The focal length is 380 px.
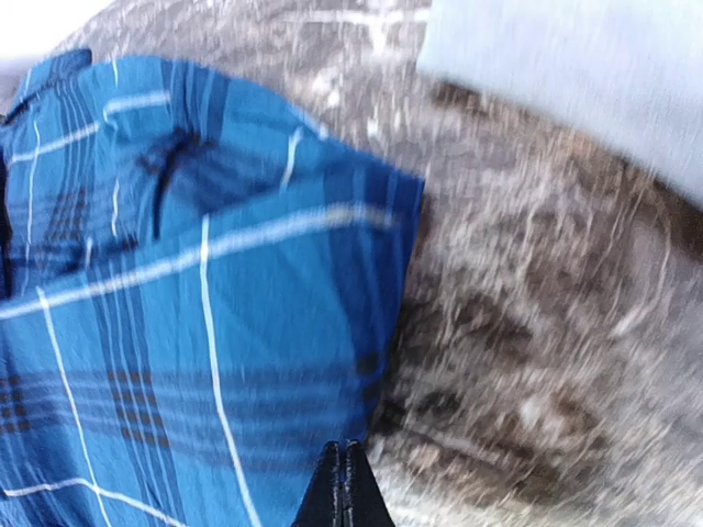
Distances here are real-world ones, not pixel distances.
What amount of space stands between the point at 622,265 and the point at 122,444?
20.9cm

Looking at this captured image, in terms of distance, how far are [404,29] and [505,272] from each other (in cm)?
9.7

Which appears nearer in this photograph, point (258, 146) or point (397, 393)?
point (397, 393)

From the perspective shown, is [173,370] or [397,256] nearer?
[397,256]

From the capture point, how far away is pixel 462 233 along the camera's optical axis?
0.353 ft

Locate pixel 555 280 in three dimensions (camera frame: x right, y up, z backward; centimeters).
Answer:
(6.1, -0.5, -9.6)

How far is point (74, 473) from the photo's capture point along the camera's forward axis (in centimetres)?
15.7

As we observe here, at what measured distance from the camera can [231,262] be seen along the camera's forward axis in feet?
0.345

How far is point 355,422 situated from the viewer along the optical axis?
101 mm

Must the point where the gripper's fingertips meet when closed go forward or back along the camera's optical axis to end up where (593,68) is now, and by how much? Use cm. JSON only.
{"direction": "back", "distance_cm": 2.4}

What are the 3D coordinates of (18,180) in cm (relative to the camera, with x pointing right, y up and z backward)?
(-25.3, 6.5, -21.3)

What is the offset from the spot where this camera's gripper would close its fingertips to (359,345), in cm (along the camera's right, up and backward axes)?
(0.4, 3.0, -0.4)

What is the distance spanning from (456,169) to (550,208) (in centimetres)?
3.1

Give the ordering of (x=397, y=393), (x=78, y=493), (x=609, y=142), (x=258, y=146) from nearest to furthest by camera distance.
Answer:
1. (x=609, y=142)
2. (x=397, y=393)
3. (x=258, y=146)
4. (x=78, y=493)

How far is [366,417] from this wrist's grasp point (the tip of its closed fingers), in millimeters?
13

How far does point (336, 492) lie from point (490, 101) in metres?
0.118

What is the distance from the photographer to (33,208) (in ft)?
0.671

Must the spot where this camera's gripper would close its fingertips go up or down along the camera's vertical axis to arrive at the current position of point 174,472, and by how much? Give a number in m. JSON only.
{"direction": "down", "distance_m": 0.032}

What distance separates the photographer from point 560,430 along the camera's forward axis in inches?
3.51

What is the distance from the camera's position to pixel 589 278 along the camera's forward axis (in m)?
0.092

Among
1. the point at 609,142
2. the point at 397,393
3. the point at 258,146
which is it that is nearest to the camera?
the point at 609,142

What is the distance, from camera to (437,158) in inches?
4.45

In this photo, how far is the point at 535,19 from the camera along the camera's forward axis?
2.90 inches

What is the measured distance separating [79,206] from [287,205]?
0.539ft

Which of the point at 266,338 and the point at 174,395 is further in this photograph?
the point at 174,395

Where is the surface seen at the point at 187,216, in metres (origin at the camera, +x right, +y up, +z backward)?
(-0.056, 0.017, -0.129)

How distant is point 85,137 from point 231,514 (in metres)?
0.216
